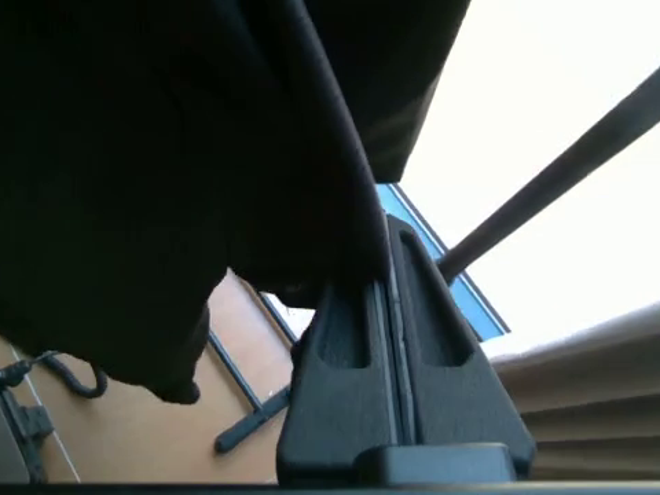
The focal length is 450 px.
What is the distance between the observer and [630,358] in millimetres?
666

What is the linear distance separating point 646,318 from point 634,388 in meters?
0.131

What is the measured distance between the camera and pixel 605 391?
721 millimetres

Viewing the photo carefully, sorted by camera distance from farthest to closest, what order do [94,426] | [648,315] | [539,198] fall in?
[94,426], [648,315], [539,198]

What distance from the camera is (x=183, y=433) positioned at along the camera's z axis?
1.012 metres

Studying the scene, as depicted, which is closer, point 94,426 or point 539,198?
point 539,198

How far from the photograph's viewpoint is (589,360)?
731 millimetres

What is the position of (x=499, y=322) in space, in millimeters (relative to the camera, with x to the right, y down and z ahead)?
(490, 215, 1254)

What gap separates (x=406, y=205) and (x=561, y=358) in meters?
0.769

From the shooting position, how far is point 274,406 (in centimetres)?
106.8

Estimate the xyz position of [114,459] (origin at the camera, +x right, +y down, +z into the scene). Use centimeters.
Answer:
(-46.5, 46.0, 96.2)

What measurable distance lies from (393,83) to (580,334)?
1.809 feet

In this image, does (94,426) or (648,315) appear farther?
(94,426)

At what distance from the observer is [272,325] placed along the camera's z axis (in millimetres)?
1157

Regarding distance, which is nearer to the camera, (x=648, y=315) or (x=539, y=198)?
(x=539, y=198)

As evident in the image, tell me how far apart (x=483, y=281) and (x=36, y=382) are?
1142 mm

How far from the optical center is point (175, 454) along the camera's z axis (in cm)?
99.2

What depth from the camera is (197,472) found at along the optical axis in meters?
0.990

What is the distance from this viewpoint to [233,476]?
100.5 cm

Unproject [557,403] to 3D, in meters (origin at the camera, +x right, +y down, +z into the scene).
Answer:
(0.433, 0.296, 0.820)

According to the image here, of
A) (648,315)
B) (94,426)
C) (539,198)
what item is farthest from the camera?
(94,426)

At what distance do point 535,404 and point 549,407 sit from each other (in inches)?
1.12

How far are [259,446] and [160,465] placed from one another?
218 millimetres
